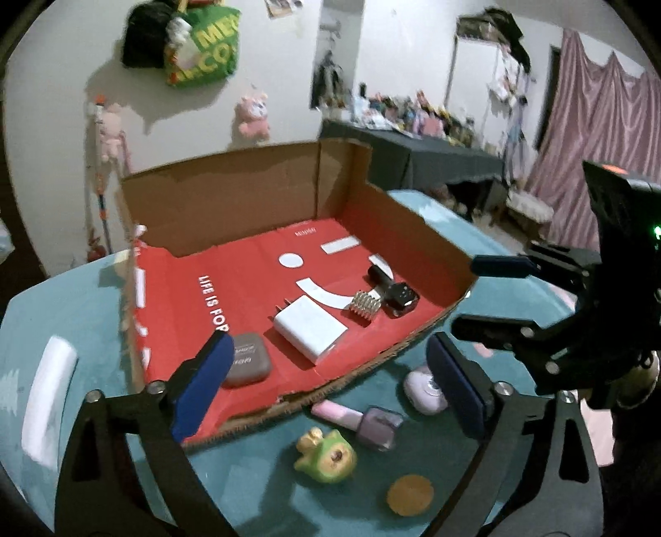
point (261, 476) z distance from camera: 14.1 centimeters
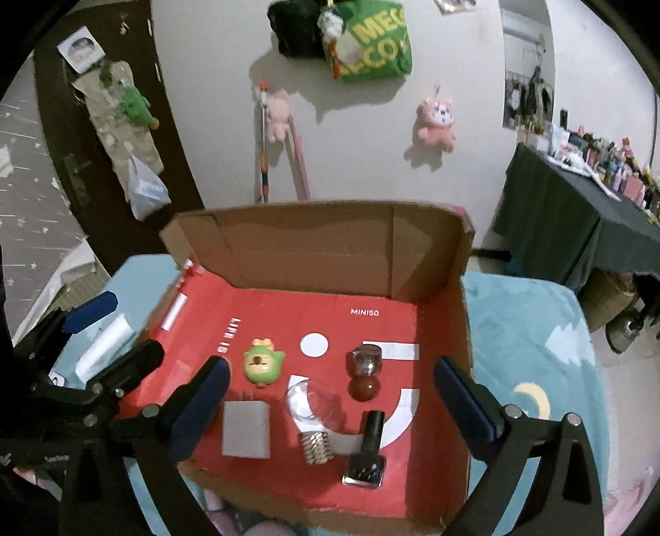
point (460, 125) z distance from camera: 86.0 centimeters
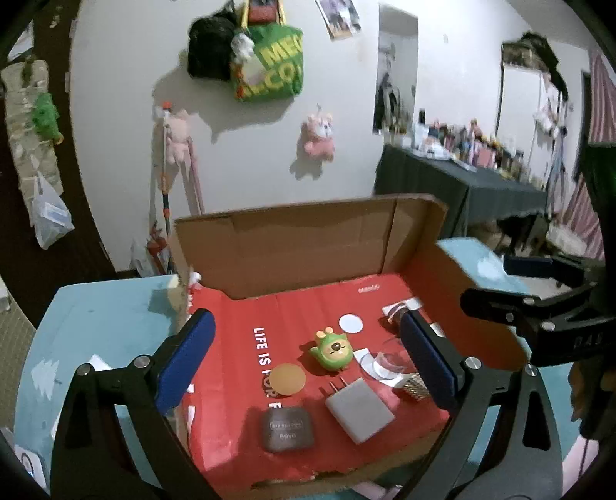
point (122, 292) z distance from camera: 31.5 centimeters
